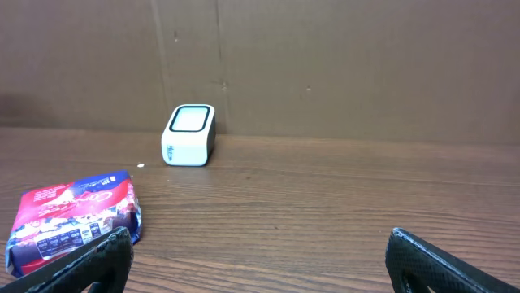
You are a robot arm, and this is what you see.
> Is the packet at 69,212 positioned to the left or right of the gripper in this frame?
left
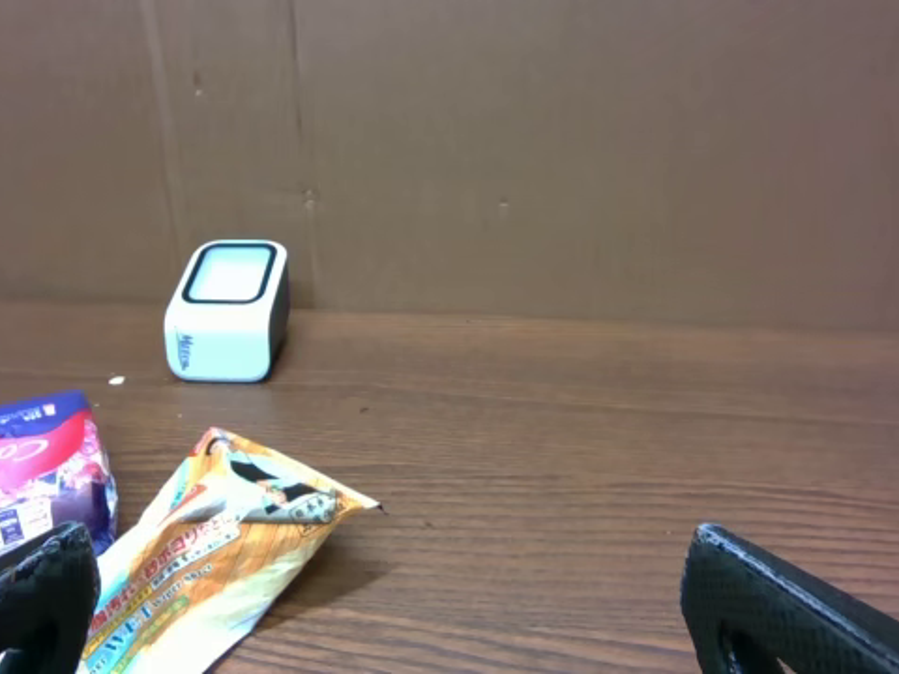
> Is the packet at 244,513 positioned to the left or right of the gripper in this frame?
left
